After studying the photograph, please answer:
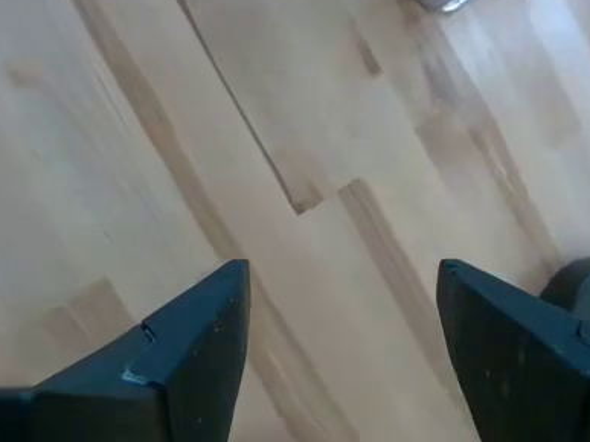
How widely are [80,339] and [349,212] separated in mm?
134

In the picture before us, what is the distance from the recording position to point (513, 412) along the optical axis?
7.7 cm

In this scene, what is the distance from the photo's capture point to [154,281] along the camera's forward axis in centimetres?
21.2

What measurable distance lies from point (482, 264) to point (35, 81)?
0.241 metres

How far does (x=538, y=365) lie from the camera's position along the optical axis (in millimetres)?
69

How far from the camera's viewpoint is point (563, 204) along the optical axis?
0.314m

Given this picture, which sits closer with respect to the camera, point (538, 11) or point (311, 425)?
point (311, 425)

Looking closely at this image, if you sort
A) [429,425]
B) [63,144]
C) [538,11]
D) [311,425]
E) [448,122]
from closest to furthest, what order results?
[63,144] < [311,425] < [429,425] < [448,122] < [538,11]

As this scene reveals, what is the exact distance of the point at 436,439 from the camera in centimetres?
25.6

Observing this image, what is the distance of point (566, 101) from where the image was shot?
0.328 m

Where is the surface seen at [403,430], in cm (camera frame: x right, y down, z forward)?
(5.4, 10.5, 24.9)

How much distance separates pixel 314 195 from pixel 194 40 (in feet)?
0.305

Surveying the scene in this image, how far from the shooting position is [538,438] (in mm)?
71

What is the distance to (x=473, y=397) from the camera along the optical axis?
0.298ft

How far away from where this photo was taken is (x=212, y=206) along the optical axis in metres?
0.225

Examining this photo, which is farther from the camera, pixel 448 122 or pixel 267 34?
pixel 448 122

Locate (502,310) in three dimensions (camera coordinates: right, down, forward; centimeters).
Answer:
(3.3, 1.4, 7.8)

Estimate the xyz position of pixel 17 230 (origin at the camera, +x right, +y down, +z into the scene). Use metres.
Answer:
(-0.107, 0.004, 0.194)

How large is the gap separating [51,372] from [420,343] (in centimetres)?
17.2

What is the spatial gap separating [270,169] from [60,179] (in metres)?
0.091

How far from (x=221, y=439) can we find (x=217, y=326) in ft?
0.070

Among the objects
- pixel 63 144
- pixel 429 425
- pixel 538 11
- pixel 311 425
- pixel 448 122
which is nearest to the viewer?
pixel 63 144

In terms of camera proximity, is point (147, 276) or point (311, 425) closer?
point (147, 276)
